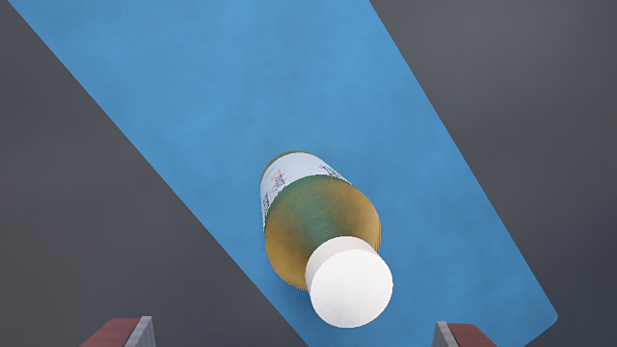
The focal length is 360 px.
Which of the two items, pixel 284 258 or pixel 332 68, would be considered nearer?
pixel 284 258

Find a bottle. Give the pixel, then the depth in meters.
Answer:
(325, 225), 0.149 meters

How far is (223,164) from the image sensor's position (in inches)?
10.87

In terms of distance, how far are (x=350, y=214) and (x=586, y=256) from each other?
0.316 metres

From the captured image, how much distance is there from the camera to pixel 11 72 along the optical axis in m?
0.244

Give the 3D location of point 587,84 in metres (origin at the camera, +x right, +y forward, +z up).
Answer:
(0.239, 0.312, 0.076)

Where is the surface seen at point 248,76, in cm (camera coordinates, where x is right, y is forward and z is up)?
(-4.4, 26.7, 7.1)

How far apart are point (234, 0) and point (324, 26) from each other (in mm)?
66

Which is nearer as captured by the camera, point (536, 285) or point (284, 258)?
point (284, 258)

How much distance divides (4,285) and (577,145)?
0.478 meters

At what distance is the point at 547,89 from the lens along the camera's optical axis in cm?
30.7

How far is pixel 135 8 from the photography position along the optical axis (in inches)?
9.73

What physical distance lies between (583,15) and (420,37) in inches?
5.60

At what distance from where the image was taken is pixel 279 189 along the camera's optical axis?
0.627 ft

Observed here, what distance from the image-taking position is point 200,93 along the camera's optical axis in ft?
0.866

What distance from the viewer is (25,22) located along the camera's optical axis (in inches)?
9.45

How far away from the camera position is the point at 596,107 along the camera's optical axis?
317 millimetres
